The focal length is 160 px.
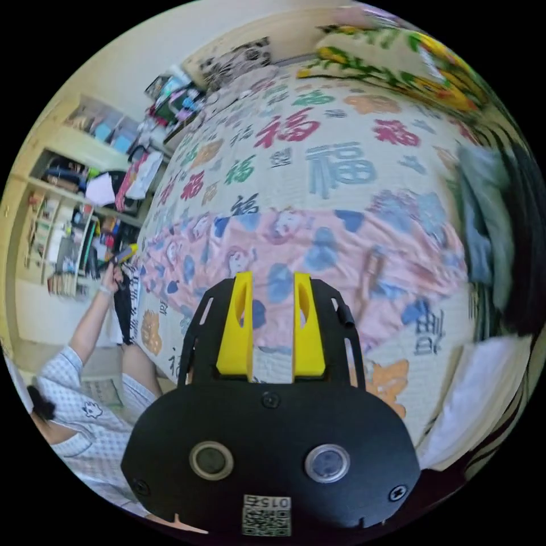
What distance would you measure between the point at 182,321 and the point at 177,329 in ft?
0.13

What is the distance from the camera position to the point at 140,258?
2.127ft

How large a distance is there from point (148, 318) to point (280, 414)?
69.2 cm

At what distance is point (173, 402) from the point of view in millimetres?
40

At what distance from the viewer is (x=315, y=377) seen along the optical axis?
0.06 m

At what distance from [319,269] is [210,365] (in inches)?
8.01

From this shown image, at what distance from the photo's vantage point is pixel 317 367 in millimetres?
61

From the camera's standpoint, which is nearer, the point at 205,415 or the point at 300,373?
the point at 205,415

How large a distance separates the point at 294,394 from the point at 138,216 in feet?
8.83

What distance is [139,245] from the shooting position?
27.37 inches

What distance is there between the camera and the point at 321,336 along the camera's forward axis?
0.07m

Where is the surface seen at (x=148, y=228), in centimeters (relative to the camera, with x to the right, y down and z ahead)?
(-66.6, -26.1, 67.1)

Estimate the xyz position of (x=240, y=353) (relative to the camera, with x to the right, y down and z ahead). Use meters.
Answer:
(-0.015, 0.033, 0.066)

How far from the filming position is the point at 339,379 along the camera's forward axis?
0.181 ft

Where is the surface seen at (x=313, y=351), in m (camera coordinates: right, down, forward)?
(0.017, 0.032, 0.067)

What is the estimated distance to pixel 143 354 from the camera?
528 mm

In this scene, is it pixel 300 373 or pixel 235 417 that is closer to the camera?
pixel 235 417

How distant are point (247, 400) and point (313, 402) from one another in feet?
0.07

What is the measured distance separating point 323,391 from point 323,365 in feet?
0.05

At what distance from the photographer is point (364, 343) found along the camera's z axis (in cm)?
17.9
